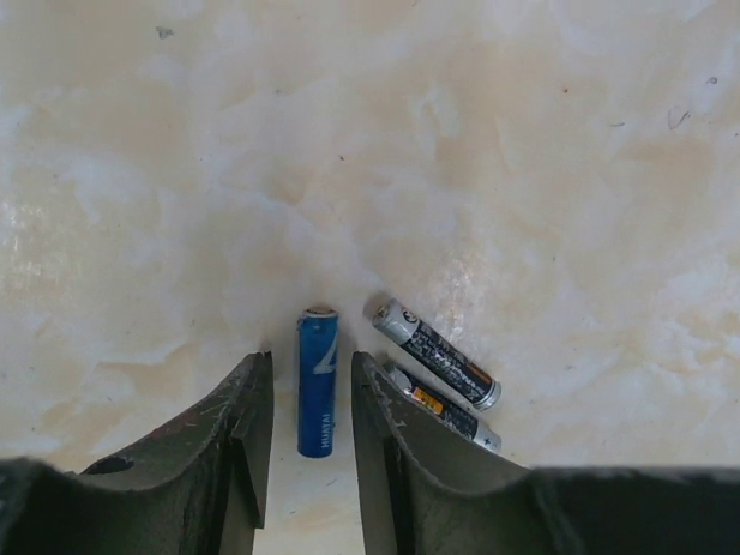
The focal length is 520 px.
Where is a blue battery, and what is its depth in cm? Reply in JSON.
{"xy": [317, 323], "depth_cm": 14.3}
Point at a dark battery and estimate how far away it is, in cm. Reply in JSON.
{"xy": [413, 335], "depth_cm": 14.4}
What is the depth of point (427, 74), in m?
0.141
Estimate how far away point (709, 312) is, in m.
0.158
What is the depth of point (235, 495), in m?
0.083
